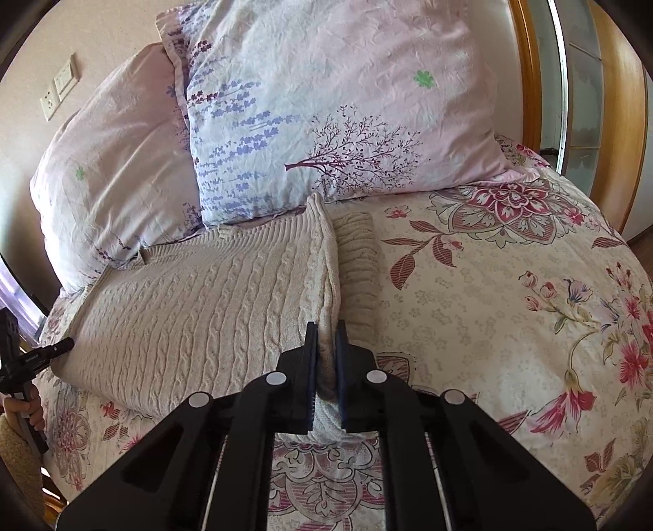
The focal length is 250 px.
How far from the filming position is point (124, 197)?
282 millimetres

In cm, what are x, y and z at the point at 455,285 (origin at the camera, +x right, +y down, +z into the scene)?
(9.9, 1.6, 17.5)

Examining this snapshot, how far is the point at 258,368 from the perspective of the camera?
14.7 centimetres

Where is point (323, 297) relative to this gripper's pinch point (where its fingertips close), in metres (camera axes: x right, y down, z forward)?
(-0.003, -0.017, 0.023)

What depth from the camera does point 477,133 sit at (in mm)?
222

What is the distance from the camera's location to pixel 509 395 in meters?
0.104

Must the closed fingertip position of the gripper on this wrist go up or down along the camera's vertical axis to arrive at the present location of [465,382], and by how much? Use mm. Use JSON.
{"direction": "down", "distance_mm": 33}

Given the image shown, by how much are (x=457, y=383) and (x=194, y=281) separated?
0.243m

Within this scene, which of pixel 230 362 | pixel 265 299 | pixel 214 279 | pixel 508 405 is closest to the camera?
pixel 508 405

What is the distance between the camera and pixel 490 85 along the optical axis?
0.221m

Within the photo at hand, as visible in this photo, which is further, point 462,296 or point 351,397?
point 462,296

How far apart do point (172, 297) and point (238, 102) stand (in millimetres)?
228

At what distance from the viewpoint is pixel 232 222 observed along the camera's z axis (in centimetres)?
31.6

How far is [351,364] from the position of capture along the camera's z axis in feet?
0.287

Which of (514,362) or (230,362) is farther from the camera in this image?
(230,362)

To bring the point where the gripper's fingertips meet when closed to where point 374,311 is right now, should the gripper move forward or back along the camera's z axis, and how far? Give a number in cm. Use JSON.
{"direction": "forward", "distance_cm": 4.7}

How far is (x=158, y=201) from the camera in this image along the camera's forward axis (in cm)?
30.3

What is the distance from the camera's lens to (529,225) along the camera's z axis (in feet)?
0.628

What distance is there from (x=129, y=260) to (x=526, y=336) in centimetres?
54.2

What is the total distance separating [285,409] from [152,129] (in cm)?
38.7

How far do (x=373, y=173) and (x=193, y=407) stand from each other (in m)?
0.247

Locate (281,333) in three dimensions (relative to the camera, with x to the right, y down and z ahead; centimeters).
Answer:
(-2.9, 4.4, 15.8)

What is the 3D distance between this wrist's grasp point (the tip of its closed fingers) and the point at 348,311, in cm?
4.1

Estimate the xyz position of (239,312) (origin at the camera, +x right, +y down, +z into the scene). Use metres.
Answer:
(-0.066, 0.036, 0.183)

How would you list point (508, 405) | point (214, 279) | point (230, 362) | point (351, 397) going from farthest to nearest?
1. point (214, 279)
2. point (230, 362)
3. point (508, 405)
4. point (351, 397)

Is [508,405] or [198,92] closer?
[508,405]

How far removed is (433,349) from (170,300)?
0.238 m
